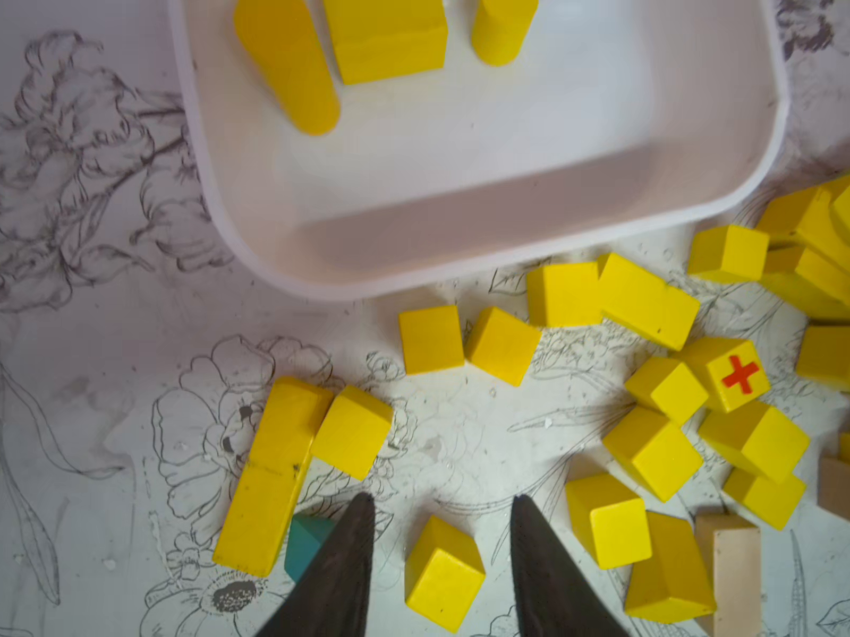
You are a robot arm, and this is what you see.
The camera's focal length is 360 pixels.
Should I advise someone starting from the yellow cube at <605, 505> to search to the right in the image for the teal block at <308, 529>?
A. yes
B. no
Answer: B
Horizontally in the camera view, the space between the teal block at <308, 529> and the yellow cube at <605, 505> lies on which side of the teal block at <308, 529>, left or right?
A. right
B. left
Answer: A
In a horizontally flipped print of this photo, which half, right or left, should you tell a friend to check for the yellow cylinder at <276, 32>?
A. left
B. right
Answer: B
